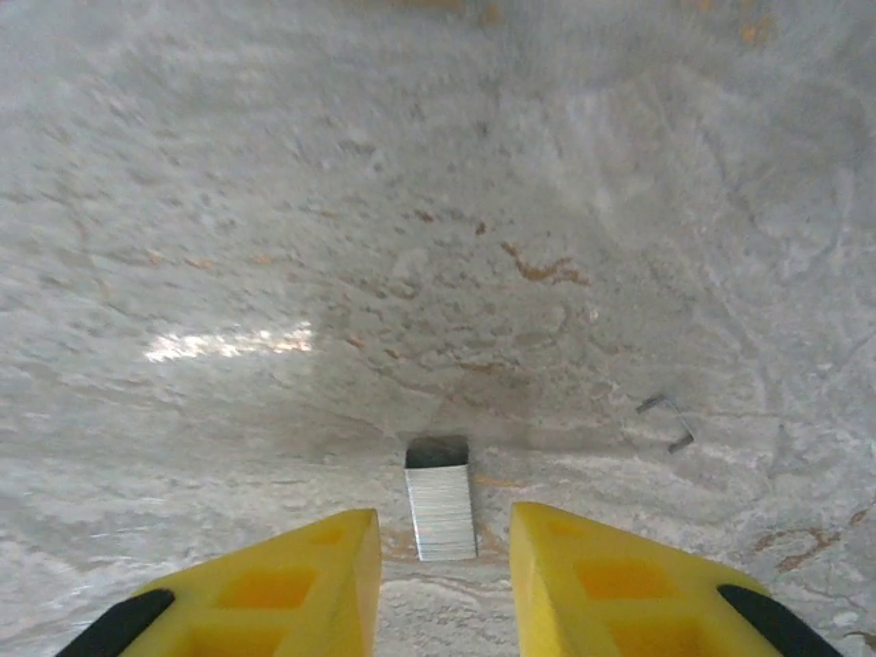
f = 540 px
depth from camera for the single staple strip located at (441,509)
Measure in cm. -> Estimated at 11.2 centimetres.
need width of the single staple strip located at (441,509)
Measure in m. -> roughly 0.013 metres
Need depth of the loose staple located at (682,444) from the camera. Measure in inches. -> Estimated at 4.2 inches.
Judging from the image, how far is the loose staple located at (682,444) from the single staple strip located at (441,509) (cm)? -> Best guess: 5.1 centimetres.
